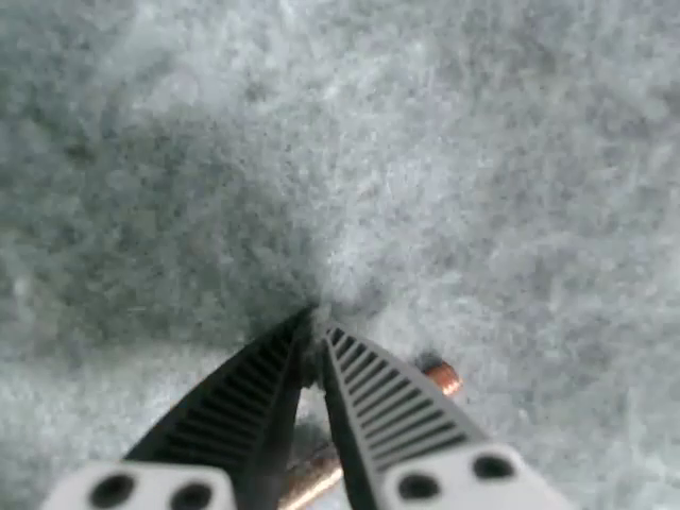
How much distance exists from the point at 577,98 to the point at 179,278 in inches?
4.05

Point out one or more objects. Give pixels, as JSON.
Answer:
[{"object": "copper bolt", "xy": [441, 376]}]

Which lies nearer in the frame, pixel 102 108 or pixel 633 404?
pixel 102 108

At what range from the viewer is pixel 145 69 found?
10.2cm

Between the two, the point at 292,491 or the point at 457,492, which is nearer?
the point at 457,492

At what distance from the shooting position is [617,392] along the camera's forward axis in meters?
0.129

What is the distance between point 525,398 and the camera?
126 millimetres

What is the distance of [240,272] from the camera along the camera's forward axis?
111 millimetres

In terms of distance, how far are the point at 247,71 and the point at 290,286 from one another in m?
0.049

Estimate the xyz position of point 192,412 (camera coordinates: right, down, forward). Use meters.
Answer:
(-0.028, 0.030, 0.091)

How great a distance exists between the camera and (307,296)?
114 mm

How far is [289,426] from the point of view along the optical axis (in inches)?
4.12

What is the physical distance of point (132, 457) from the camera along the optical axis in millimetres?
80

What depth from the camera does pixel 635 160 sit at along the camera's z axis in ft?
0.391

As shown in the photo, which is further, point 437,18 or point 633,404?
point 633,404

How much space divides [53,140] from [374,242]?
7.3 cm

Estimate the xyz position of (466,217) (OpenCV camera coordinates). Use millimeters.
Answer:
(31, -9, 116)

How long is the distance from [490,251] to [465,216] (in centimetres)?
1.1
